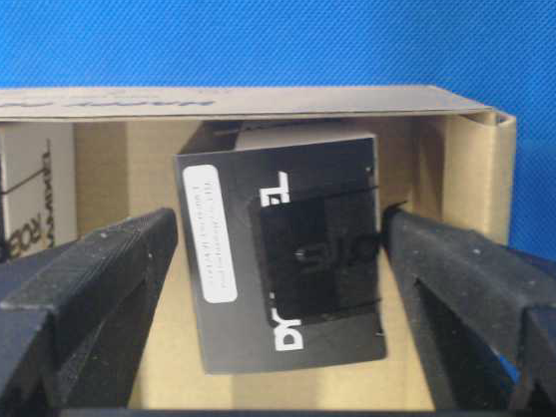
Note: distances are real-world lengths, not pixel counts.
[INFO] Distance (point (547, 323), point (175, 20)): 6 inches
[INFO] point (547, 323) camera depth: 3 inches
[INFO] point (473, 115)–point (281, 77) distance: 3 inches
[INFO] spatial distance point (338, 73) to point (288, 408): 5 inches
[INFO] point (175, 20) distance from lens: 7 inches
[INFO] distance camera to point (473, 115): 6 inches
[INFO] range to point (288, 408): 9 inches
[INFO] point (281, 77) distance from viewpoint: 8 inches
